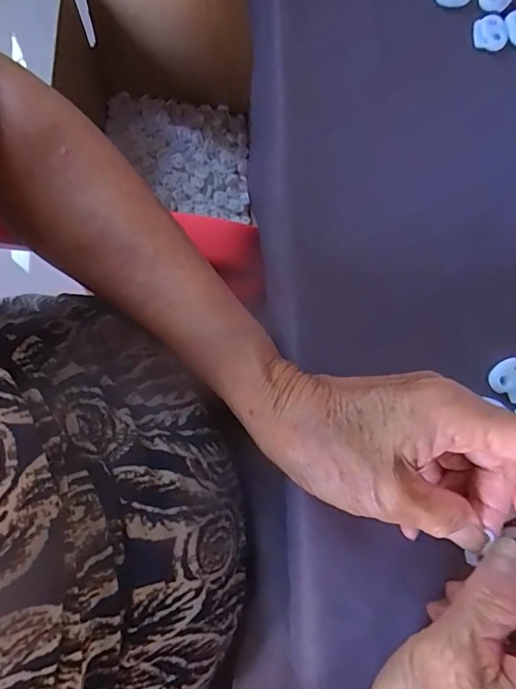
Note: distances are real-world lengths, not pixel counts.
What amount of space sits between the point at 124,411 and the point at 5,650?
12.0 centimetres

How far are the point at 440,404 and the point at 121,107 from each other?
2.522ft

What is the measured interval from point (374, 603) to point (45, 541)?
166 mm

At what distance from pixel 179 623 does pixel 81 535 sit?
0.076 m

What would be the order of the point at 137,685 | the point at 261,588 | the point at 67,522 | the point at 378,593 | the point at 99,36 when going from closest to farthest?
the point at 67,522
the point at 137,685
the point at 378,593
the point at 261,588
the point at 99,36

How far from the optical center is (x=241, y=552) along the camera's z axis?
1.018 ft

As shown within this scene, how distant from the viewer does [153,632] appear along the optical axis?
0.773 feet

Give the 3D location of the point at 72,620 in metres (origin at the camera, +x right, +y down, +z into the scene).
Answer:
(-0.074, 0.110, 0.194)

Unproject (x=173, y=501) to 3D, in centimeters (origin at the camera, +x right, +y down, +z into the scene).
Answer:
(-4.5, 8.3, 26.2)

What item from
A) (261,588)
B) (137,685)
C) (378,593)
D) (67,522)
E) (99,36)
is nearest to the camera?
(67,522)

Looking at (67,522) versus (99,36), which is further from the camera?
(99,36)

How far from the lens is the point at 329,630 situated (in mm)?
261

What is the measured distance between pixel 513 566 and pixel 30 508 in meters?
0.204

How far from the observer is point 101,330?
1.072ft

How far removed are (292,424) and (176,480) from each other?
85 millimetres

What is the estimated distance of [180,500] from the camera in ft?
0.870

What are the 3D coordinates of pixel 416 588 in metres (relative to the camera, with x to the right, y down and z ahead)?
(0.077, 0.120, 0.254)

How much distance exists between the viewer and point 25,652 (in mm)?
178

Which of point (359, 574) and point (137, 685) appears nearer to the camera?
point (137, 685)

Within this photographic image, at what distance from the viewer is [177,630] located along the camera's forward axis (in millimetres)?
247

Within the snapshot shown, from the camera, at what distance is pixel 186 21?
0.688 m

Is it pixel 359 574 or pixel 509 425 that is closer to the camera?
pixel 509 425

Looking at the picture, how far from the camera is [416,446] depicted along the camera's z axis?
0.712 feet
